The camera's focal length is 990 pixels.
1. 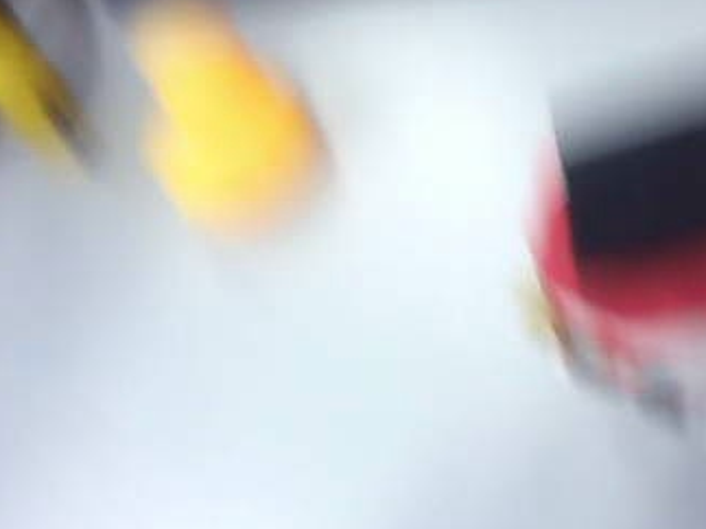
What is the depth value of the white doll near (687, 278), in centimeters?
14.3 centimetres.
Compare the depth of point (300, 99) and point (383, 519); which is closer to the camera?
Point (383, 519).
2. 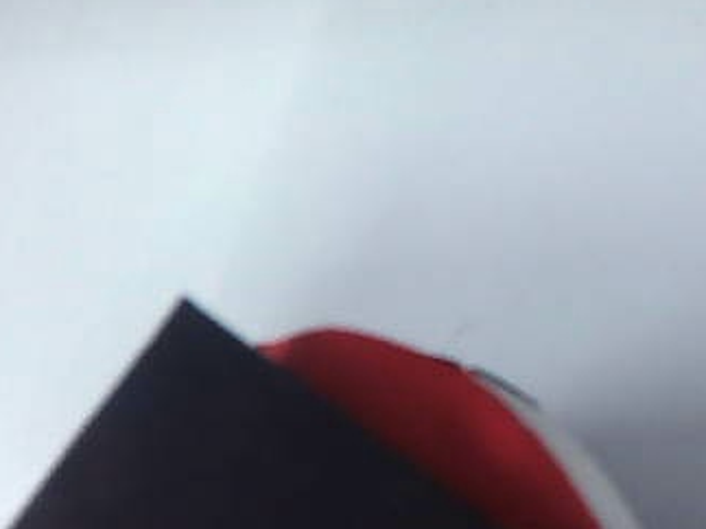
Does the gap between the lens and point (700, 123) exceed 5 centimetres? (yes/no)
Yes.
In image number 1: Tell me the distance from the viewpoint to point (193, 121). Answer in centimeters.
26.6 centimetres.
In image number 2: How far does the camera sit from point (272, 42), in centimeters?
14.4 centimetres.
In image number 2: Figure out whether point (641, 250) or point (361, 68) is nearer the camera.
Point (641, 250).
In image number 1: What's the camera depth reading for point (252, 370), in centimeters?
24.4 centimetres.
